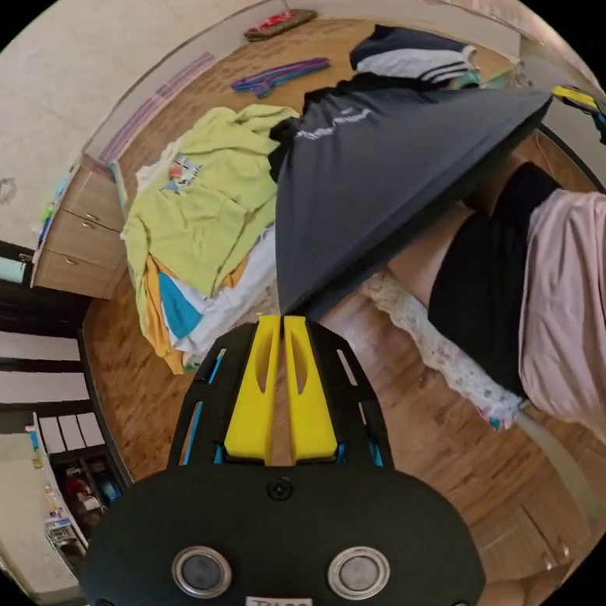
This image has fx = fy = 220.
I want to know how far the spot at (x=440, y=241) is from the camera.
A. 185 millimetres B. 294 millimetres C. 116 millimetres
B
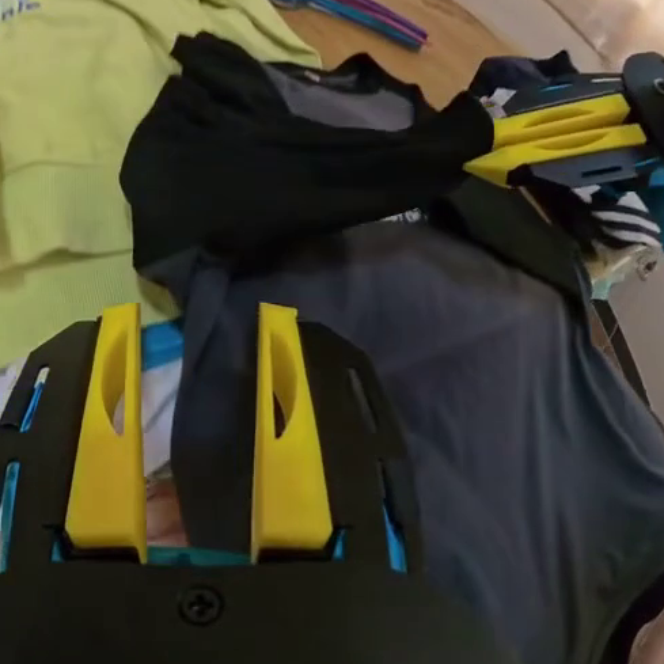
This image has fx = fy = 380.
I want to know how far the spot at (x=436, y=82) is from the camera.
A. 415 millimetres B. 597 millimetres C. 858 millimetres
B
